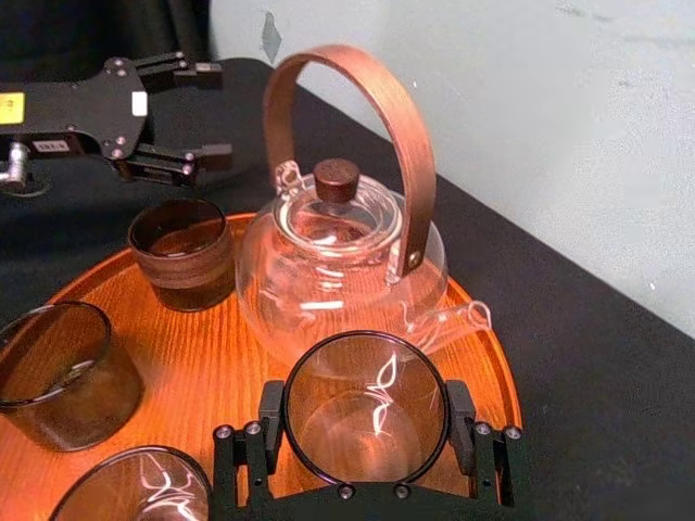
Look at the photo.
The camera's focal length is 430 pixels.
Operator: Farther one, the spot at [475, 227] or the spot at [532, 51]?
Robot: The spot at [475, 227], by depth.
Operator: quick q: the spot at [597, 252] under 190 mm from the cam?
Robot: No.
Operator: What's the depth to the spot at [240, 357]?
Robot: It's about 295 mm away.
Operator: Camera-to-spot at [445, 458] range?
Robot: Close to 238 mm.
Operator: Let me know the depth of the spot at [669, 392].
Robot: Estimated at 280 mm.
Operator: Estimate depth: the spot at [406, 105].
Robot: It's roughly 187 mm from the lens.
